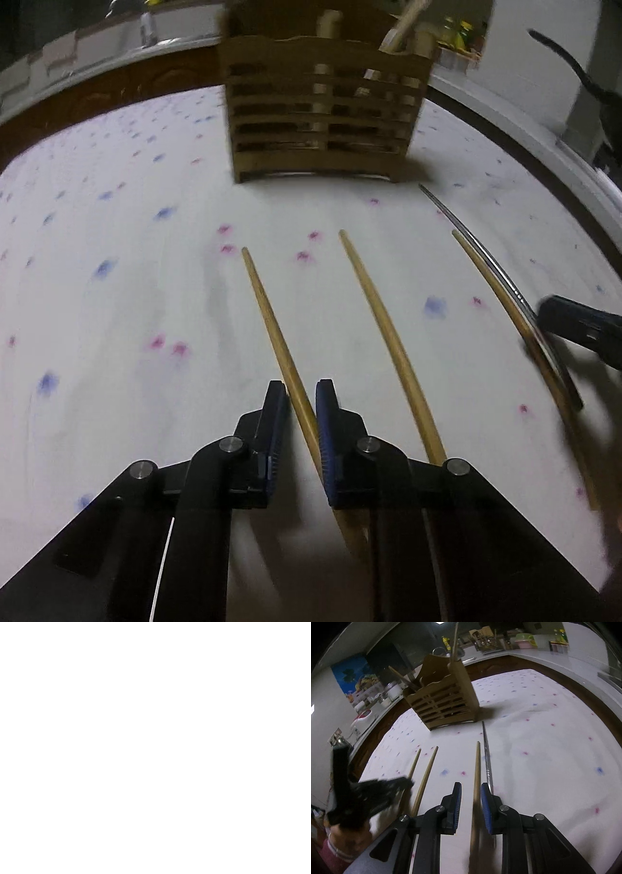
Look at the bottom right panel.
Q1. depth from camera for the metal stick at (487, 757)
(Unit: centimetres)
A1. About 18.1cm.

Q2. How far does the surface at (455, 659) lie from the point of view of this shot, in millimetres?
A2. Roughly 184mm from the viewpoint.

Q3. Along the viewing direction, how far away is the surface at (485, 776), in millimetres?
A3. 162mm, roughly.

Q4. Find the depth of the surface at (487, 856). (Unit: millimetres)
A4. I'd estimate 94mm.

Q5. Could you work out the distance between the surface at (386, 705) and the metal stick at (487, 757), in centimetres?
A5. It's about 180.2cm.

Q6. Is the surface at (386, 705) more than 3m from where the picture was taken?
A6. no

